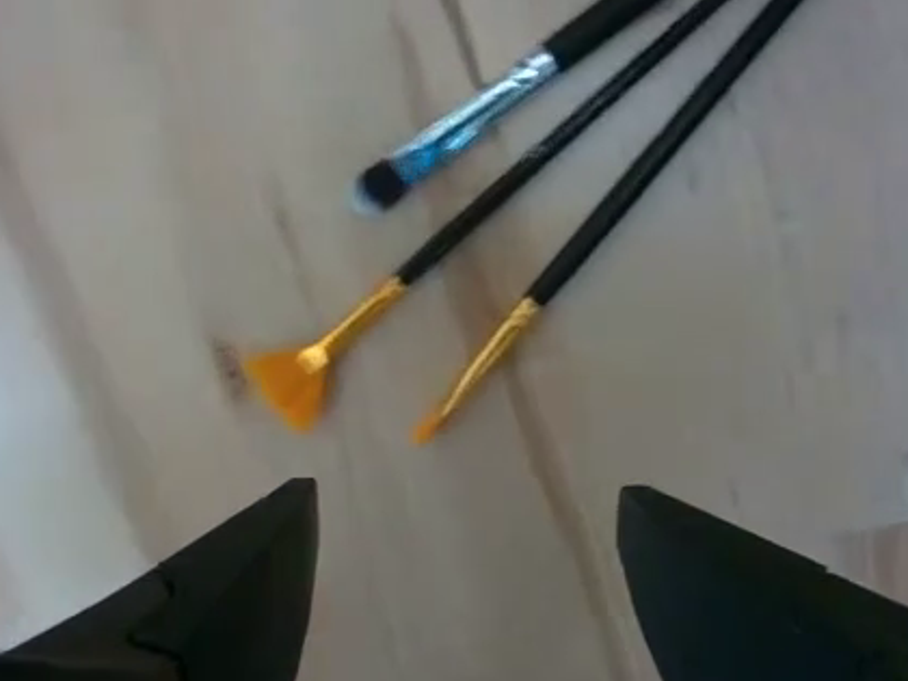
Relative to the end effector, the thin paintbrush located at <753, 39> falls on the right.
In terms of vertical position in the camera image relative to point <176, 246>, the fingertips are further down.
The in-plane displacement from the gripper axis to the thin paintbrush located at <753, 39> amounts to 62 mm right and 74 mm up.
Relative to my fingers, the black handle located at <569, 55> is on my right.
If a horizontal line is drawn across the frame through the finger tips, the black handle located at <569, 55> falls above it.
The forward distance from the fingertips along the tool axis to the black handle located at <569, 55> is 70 mm.
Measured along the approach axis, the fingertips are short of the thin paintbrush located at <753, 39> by 65 mm.
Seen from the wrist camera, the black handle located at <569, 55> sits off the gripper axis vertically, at 72 mm up.
